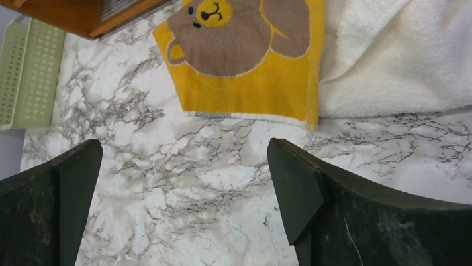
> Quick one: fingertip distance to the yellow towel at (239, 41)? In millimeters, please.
around 199 millimeters
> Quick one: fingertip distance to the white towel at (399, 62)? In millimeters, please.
around 179 millimeters
